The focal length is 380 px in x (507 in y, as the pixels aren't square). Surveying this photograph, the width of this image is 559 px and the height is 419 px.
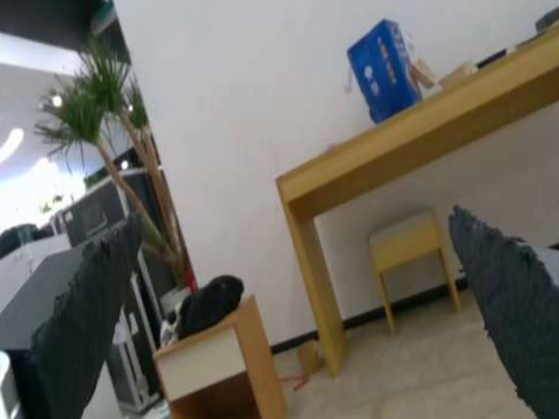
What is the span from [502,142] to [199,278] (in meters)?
1.803

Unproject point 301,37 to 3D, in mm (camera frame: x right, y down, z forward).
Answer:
(120, -706, 2094)

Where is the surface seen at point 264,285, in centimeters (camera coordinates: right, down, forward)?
(-9.2, 34.5, 227.6)

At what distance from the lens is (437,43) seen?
1.882 metres

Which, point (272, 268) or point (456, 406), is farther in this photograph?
point (272, 268)

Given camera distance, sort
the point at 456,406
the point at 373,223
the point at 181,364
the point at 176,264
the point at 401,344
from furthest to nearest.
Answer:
the point at 176,264 > the point at 373,223 > the point at 401,344 > the point at 181,364 > the point at 456,406

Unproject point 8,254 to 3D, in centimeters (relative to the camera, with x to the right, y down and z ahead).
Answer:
(-143.4, 18.0, 193.0)

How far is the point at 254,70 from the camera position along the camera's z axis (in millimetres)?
2199

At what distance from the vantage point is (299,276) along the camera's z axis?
2203mm

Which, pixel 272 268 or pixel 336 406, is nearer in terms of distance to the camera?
pixel 336 406

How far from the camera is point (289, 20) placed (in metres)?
2.109

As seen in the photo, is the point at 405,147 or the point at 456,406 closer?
the point at 456,406

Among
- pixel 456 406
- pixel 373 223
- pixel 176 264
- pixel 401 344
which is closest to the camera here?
pixel 456 406

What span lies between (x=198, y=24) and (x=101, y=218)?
143.3cm

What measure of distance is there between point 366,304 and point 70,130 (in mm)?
2277

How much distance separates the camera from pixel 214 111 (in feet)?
7.562

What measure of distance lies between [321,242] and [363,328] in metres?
0.440

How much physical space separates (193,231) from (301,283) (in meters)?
0.744

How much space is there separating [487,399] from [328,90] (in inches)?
52.69

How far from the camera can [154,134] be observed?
245.8 cm

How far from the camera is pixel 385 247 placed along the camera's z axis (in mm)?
1883

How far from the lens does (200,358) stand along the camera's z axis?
57.72 inches

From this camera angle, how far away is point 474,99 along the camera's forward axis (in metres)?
1.589
